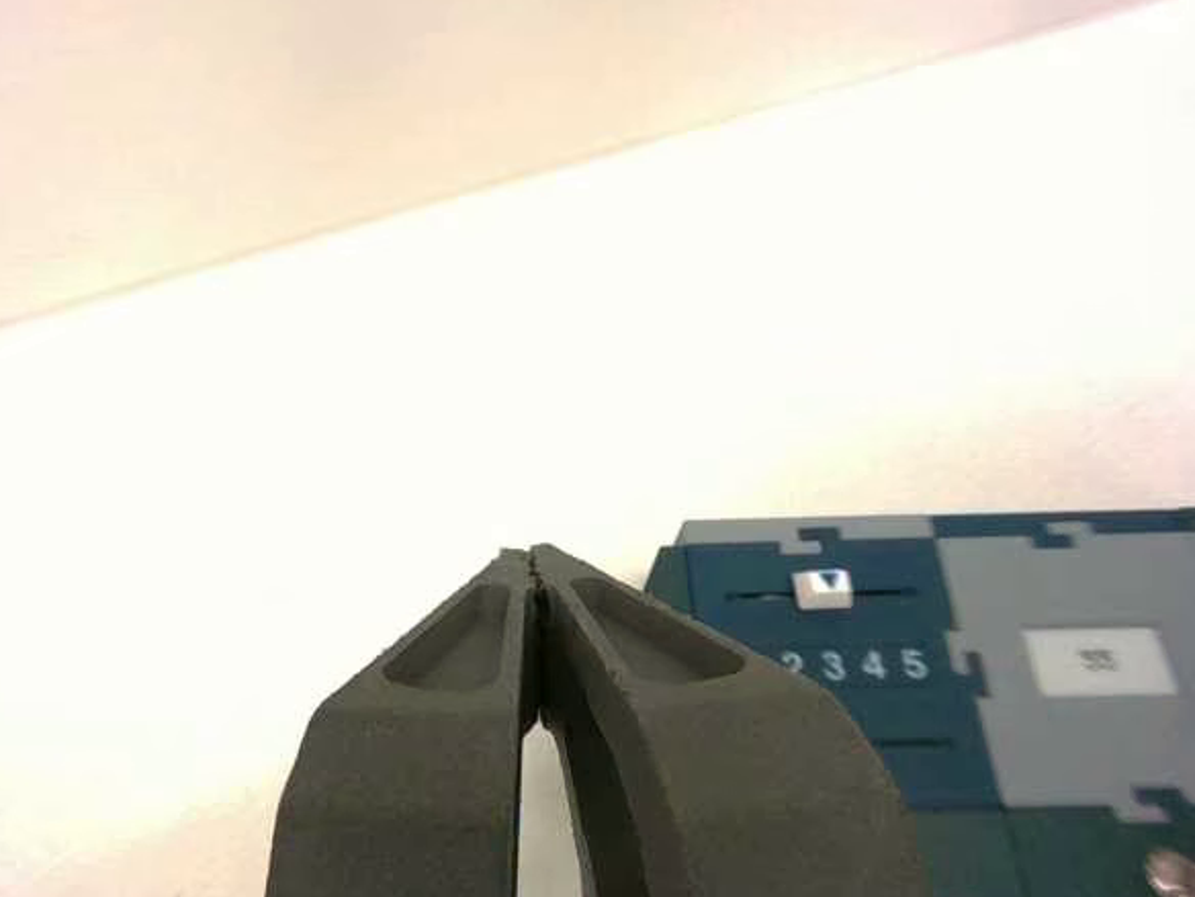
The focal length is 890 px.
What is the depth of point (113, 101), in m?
0.44
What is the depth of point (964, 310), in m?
0.52
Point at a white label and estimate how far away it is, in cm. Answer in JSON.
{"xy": [1085, 660], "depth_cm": 33.8}
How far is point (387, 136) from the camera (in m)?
0.51
